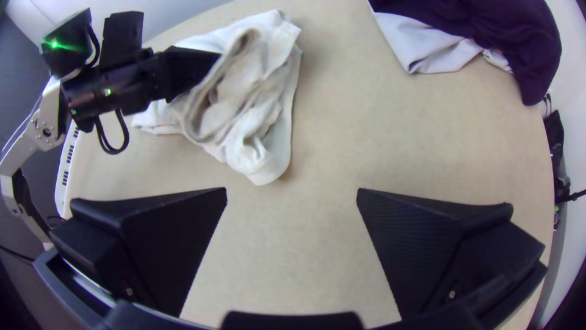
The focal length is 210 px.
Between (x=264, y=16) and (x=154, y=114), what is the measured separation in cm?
21.5

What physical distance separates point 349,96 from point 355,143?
0.05 metres

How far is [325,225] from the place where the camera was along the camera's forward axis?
16.8 centimetres

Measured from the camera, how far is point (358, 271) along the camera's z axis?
5.70 inches

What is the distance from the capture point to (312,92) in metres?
0.22

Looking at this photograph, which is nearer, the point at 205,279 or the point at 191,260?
the point at 191,260

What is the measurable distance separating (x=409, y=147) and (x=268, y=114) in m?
0.14

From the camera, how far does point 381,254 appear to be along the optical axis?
7.8 cm

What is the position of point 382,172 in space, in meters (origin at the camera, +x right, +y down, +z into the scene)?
(0.077, 0.028, 0.170)

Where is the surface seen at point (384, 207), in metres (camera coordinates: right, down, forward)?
(0.038, 0.028, 0.079)

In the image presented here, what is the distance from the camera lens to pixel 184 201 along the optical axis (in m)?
0.07

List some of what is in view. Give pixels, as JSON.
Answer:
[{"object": "shirt", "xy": [260, 131]}]

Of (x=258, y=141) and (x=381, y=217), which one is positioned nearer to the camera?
(x=381, y=217)

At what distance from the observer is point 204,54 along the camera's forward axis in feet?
0.60

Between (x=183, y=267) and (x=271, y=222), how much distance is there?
0.13 meters

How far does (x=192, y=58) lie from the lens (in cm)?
17.6

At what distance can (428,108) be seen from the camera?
174 millimetres

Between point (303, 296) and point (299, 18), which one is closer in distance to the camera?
point (303, 296)
